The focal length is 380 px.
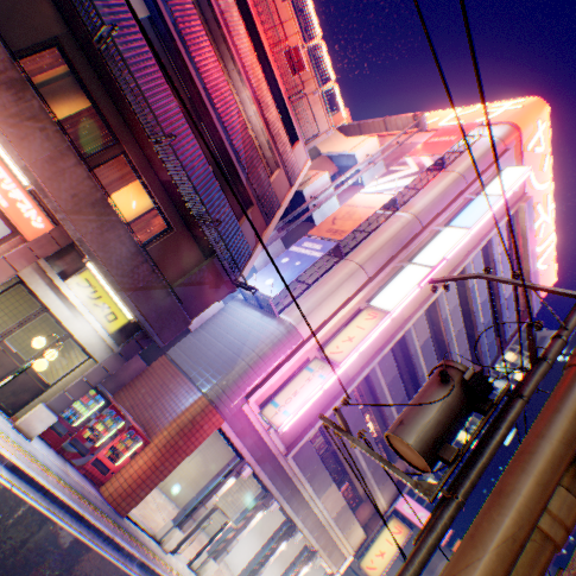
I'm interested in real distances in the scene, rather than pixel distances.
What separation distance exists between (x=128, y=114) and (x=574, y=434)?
11622 mm

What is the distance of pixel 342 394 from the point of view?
18477mm

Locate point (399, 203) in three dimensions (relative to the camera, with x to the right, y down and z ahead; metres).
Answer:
(6.19, -4.73, 21.03)

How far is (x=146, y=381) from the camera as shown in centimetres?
1694

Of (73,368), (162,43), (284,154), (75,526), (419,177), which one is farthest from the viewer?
(419,177)

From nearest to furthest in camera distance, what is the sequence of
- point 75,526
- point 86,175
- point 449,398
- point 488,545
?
point 488,545 → point 449,398 → point 86,175 → point 75,526

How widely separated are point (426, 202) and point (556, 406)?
65.8 feet

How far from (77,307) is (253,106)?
1096 centimetres

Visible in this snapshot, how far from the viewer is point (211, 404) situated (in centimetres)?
1467

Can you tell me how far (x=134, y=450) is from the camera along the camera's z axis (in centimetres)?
1358

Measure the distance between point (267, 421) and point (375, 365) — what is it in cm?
735

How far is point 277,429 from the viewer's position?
14381mm

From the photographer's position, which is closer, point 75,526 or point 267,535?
point 75,526

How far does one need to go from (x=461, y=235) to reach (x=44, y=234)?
18.1 metres

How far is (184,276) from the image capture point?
1302 cm

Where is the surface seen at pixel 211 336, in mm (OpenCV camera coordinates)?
(-3552, 2231, 17763)

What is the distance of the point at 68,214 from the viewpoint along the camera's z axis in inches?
368

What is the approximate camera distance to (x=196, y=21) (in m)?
12.8

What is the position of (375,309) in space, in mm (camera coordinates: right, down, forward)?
(4017, 946, 17545)

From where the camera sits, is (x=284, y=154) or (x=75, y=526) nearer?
(x=75, y=526)

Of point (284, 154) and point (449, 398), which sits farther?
point (284, 154)

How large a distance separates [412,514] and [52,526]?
101ft

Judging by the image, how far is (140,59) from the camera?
33.2 feet
